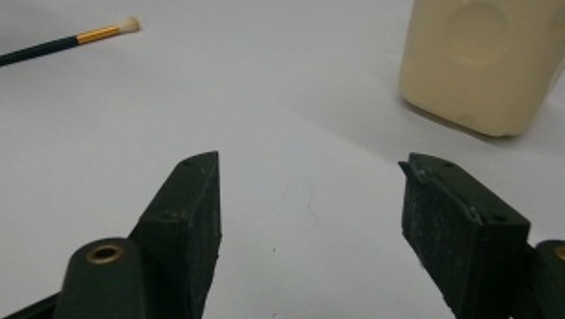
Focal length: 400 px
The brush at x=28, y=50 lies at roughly 31.3 cm from the camera.
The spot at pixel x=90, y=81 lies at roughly 28.9 cm from the camera.
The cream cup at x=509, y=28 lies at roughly 19.2 cm from the camera.
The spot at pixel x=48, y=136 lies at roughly 24.2 cm from the camera.
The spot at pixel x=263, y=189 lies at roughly 21.0 cm from the camera.
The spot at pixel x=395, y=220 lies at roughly 19.4 cm from the camera.
